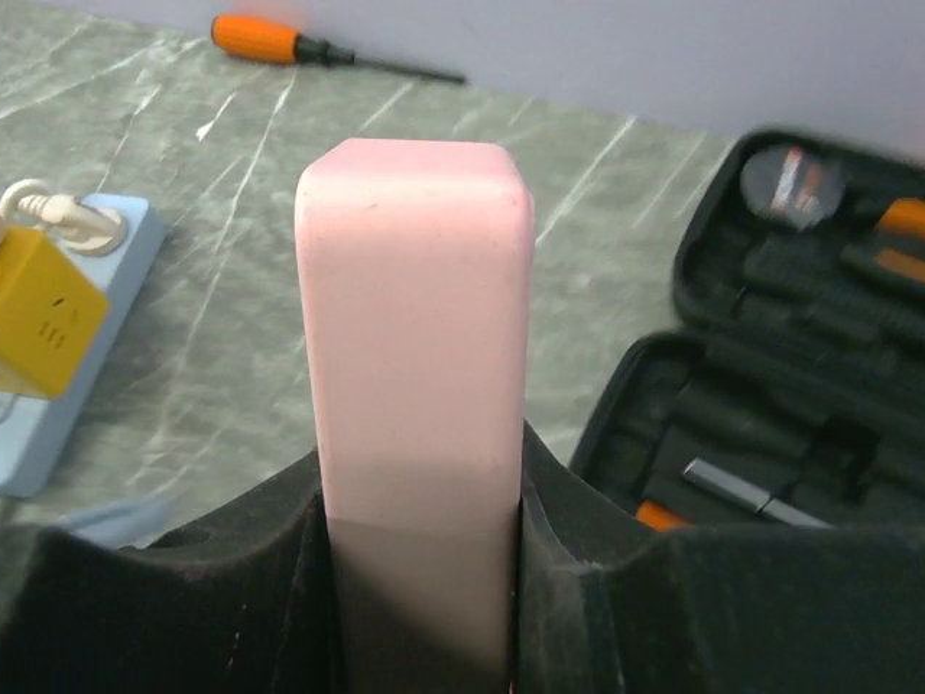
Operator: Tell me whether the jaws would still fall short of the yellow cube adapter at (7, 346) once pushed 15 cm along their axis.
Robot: no
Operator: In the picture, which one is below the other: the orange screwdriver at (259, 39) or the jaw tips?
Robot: the jaw tips
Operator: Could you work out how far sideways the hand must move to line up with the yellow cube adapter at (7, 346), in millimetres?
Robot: left 190
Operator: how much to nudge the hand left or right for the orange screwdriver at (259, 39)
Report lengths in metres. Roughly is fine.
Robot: left 0.14
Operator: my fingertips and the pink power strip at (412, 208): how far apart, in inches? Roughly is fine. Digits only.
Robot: 3
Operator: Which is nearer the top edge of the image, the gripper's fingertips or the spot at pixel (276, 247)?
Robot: the spot at pixel (276, 247)
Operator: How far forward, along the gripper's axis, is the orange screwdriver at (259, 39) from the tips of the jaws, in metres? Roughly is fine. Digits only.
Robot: 0.36
